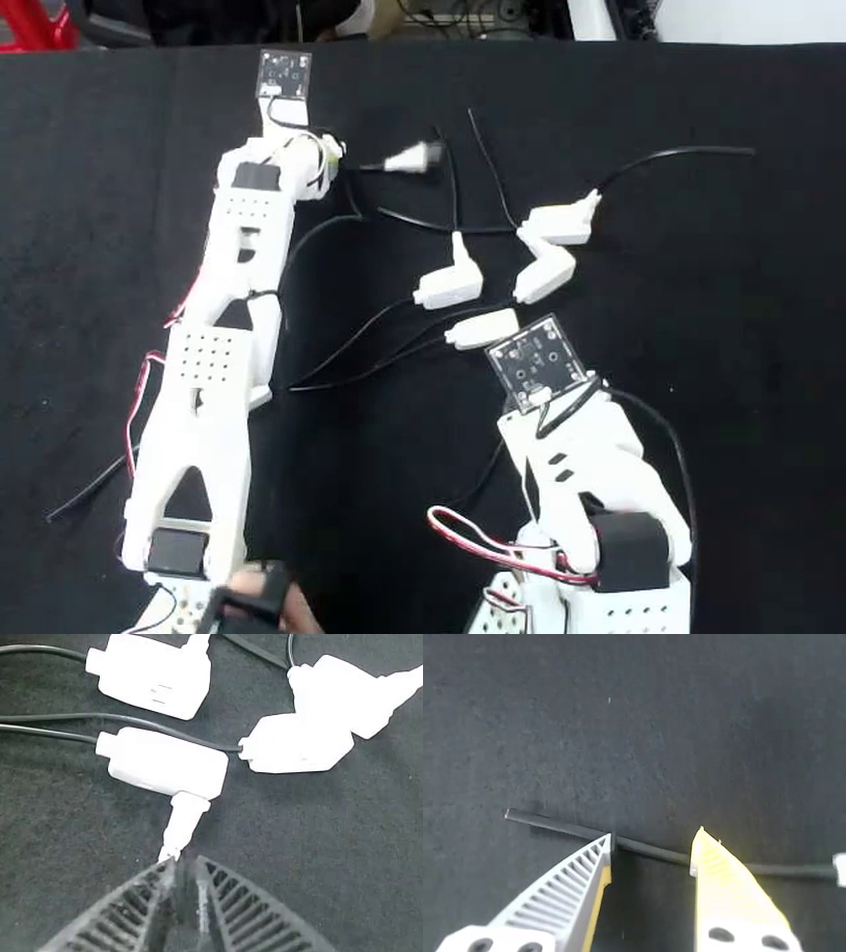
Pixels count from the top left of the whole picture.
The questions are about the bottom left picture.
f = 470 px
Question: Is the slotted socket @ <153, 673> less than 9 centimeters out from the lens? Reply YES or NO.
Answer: NO

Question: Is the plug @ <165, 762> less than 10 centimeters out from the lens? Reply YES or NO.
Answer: NO

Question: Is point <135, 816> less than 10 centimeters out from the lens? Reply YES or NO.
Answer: NO

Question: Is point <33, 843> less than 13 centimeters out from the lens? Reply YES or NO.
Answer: NO

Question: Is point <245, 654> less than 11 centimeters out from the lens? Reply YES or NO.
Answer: NO

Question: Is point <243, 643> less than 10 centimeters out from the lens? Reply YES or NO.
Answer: NO

